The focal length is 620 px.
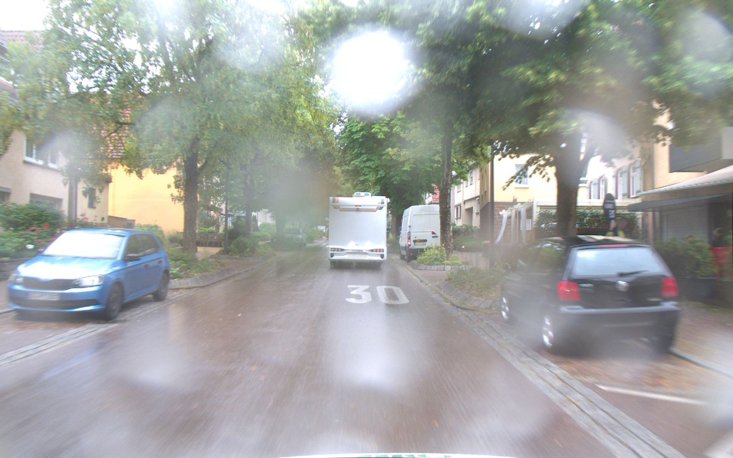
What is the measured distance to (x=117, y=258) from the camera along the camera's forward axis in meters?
10.7

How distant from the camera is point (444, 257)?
2341 centimetres

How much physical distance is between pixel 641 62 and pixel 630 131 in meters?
3.12

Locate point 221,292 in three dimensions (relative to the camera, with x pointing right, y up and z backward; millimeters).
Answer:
(-3515, -1502, -14352)

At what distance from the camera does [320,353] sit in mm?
7513

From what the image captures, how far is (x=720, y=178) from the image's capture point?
13.0 metres

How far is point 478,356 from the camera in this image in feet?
24.4

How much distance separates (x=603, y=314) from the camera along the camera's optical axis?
24.3 ft

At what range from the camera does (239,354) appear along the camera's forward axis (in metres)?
7.53

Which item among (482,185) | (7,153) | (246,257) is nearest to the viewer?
(7,153)

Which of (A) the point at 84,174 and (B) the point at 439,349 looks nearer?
(B) the point at 439,349

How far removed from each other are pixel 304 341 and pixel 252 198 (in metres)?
24.5

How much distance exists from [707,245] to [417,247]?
1542 centimetres

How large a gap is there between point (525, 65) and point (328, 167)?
115 feet

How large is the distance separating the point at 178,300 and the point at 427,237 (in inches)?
616

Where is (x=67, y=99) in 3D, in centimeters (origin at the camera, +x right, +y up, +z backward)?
(-858, 337, -1732)

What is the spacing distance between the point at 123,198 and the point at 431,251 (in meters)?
25.8

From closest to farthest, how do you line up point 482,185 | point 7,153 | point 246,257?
point 7,153 < point 246,257 < point 482,185

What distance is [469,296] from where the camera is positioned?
12650mm

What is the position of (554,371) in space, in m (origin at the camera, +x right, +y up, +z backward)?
(2.02, -1.55, -6.82)

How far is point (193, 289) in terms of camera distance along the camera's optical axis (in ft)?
50.5

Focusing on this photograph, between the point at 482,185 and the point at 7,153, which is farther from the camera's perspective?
the point at 482,185

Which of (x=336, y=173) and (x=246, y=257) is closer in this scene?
(x=246, y=257)
